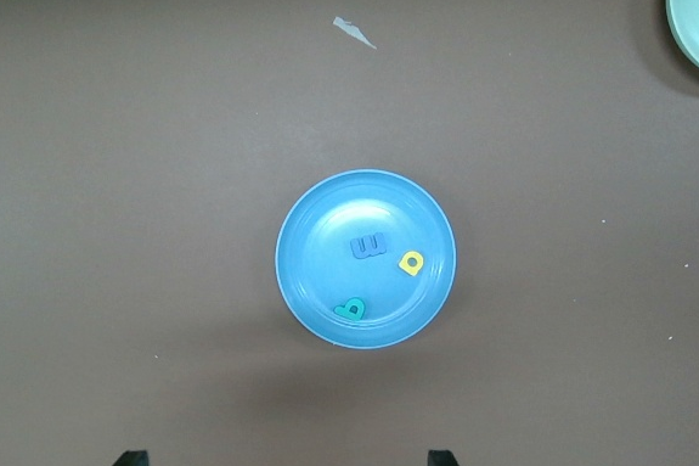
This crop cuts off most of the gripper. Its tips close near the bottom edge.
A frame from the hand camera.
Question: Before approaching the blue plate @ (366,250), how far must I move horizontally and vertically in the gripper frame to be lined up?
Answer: It's 0.062 meters right and 0.066 meters up.

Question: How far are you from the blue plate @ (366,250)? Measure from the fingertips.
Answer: Looks like 0.386 meters.

